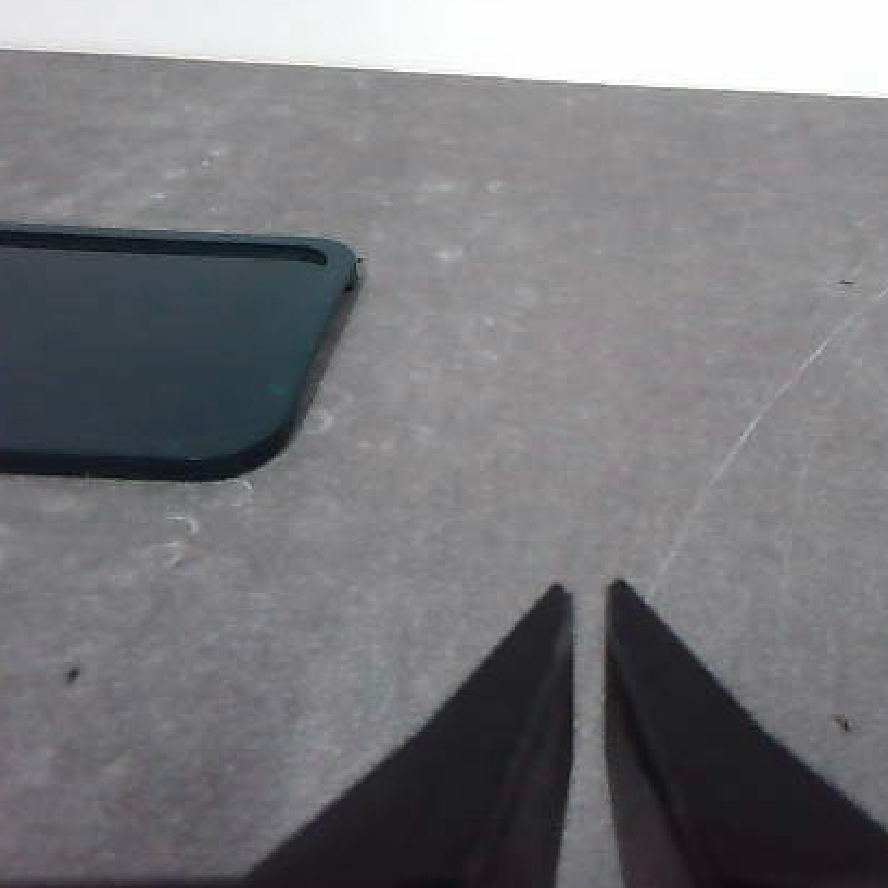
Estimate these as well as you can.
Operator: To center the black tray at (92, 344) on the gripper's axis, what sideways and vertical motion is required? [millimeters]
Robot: left by 182, down by 47
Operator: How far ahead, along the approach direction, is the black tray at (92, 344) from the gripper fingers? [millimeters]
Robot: 241
